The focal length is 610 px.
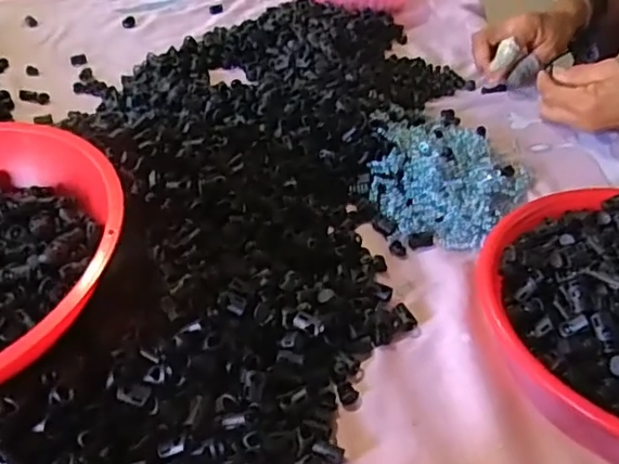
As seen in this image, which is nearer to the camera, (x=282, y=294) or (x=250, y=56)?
(x=282, y=294)

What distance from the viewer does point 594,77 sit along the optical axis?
62.1 centimetres

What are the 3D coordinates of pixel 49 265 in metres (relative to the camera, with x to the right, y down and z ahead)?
(-0.170, 0.022, 0.388)

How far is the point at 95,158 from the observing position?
1.397 ft

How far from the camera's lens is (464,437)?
380 mm

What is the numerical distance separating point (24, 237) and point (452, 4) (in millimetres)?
731

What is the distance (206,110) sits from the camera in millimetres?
583

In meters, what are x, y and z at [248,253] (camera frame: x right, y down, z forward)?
(-0.046, 0.016, 0.459)

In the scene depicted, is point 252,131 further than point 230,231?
Yes

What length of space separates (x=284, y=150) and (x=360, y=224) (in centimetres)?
9.9

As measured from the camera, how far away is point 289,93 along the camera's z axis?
1.971 feet

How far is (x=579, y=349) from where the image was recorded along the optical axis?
404 millimetres

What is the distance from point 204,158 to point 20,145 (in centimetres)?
14.2

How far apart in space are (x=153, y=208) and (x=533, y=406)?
0.992 feet

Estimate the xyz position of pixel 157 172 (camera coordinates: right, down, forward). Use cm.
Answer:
(-12.0, -4.7, 47.4)

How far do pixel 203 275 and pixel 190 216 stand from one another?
0.200ft

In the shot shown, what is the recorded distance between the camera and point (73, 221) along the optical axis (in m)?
0.429

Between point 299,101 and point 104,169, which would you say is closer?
point 104,169

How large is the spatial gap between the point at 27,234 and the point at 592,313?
0.387 m

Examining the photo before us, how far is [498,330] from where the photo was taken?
42.4cm

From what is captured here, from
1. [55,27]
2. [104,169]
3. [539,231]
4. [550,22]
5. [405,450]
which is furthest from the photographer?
[55,27]

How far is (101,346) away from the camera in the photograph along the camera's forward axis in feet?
1.200

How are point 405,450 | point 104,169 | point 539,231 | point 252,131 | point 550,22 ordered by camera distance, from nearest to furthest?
1. point 405,450
2. point 104,169
3. point 539,231
4. point 252,131
5. point 550,22
